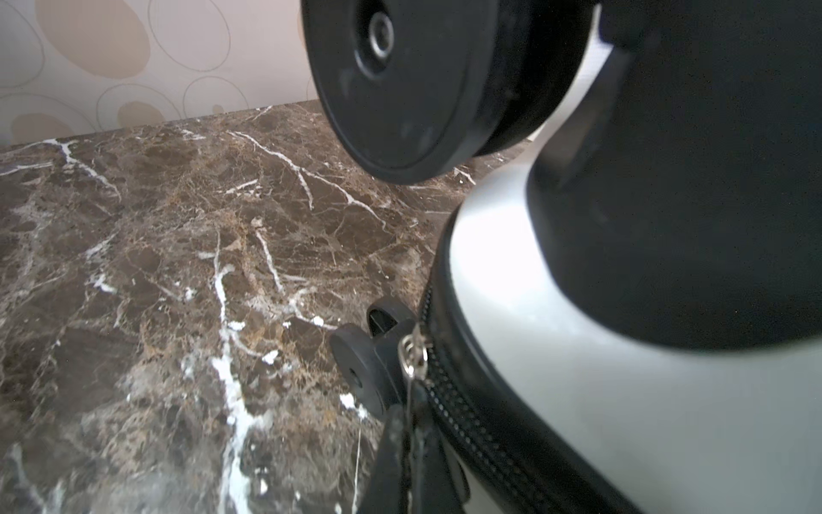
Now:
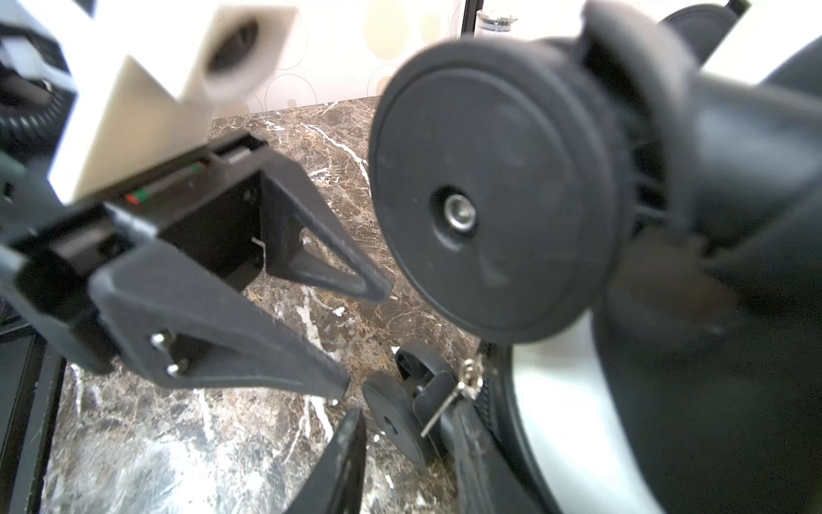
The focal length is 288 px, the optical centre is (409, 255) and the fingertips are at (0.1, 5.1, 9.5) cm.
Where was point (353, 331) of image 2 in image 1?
[289, 382]
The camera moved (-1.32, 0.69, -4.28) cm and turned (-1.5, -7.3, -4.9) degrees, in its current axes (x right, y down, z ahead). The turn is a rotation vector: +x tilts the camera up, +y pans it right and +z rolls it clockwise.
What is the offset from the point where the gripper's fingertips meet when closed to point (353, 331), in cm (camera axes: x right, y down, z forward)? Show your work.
Match in image 1: (289, 382)
Lens distortion: small
Without the rotation = (289, 382) rotated by (1.5, 7.3, 4.9) degrees = (322, 359)
Parallax in x = 322 - 353 = -31 px
Pixels from centre = 322 - 409 = -87 px
Depth = (focal length * move right - pixels from centre * move ahead) / parallax = (288 * (-1.32) - (-87) * (-4.28)) / (-31) = (-380.16 - 372.36) / (-31) = -752.52 / (-31) = 24.3 cm
Right of the camera: about -4.7 cm
Down from the camera: about 6.0 cm
From the fingertips = (right, down, depth) - fingertips = (-4.7, 6.0, 24.3) - (0.1, 5.1, 9.5) = (-4.8, 0.9, 14.8) cm
Between the fingers? no
